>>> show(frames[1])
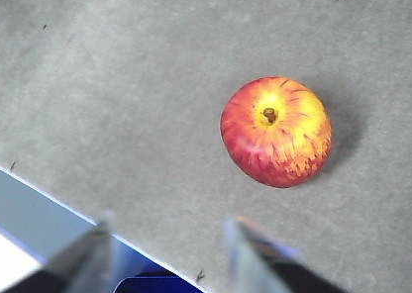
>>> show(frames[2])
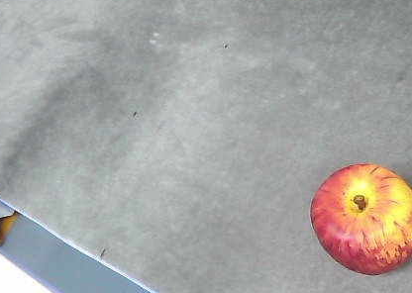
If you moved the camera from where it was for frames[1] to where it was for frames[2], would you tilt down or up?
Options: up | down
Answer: up
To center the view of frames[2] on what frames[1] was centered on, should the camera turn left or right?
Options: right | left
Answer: right
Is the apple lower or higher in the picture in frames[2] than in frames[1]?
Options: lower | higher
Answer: lower
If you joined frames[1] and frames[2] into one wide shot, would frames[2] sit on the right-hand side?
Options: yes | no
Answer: no
